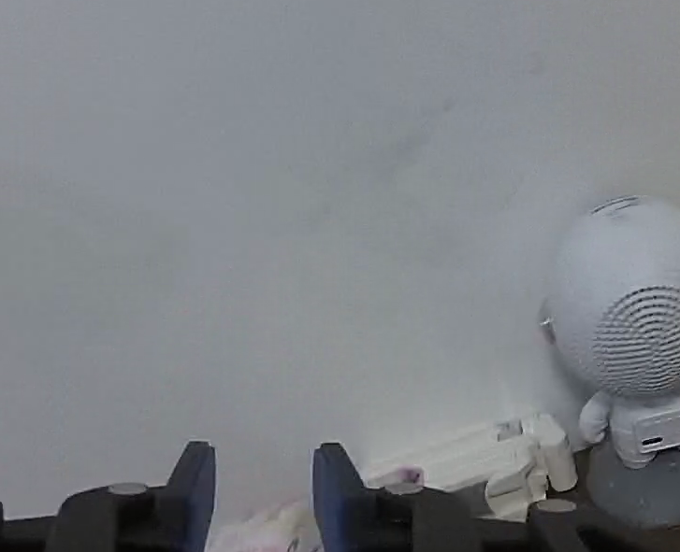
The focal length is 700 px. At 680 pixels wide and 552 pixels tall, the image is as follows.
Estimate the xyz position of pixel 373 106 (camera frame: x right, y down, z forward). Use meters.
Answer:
(0.015, -0.073, 0.295)

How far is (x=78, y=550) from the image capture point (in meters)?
0.074

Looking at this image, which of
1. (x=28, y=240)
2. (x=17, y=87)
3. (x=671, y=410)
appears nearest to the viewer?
(x=671, y=410)

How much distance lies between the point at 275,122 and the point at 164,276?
0.095 meters

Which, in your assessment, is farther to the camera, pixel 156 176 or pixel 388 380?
pixel 388 380

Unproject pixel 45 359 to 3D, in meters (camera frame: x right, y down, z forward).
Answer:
(-0.162, 0.046, 0.359)

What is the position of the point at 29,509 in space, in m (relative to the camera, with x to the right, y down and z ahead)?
(-0.201, 0.154, 0.407)

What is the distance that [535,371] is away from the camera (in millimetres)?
338

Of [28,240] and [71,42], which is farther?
[28,240]

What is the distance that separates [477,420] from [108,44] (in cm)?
25.7

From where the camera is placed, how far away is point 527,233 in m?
0.312

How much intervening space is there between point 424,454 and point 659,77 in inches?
8.21

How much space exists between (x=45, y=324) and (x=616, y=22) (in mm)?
319

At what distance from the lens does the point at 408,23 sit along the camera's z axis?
11.03 inches

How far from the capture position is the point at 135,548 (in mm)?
87

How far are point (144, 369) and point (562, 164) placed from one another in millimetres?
232

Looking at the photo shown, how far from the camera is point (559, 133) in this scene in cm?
29.4

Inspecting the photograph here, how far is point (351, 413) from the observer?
357mm

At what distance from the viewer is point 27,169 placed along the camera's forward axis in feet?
1.039

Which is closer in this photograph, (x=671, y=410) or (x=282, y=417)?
(x=671, y=410)

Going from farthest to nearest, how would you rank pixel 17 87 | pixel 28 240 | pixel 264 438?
pixel 264 438, pixel 28 240, pixel 17 87

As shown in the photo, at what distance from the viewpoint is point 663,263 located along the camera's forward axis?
23.9cm

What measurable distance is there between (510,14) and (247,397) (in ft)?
0.745
